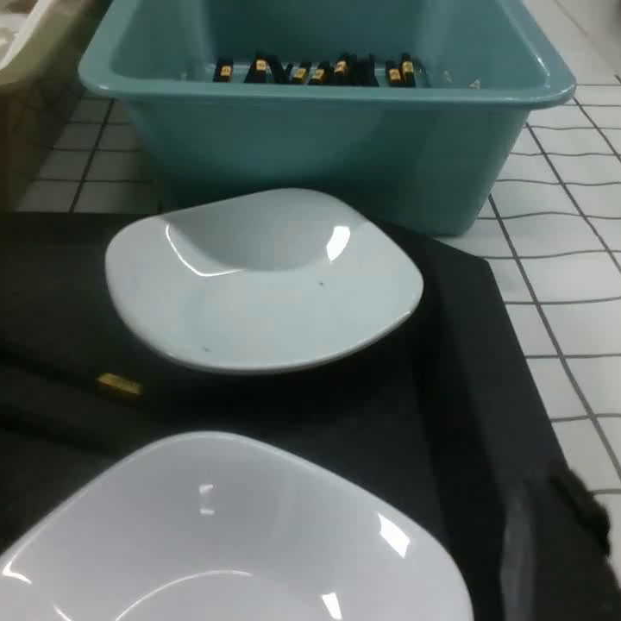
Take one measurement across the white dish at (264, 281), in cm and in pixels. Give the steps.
True size ≈ 13.0 cm
Opposite edges: (120, 316), (404, 253)
Apparent size = sqrt((404 - 120)^2 + (316 - 253)^2) = 291 px
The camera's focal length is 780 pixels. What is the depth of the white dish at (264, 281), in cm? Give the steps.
Depth = focal length * true size / apparent size = 780 * 13.0 / 291 = 34.8 cm
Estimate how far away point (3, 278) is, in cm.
37.8
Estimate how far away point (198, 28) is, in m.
0.57
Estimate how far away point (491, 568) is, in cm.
24.7
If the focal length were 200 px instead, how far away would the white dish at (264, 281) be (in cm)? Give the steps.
Depth = focal length * true size / apparent size = 200 * 13.0 / 291 = 8.9 cm
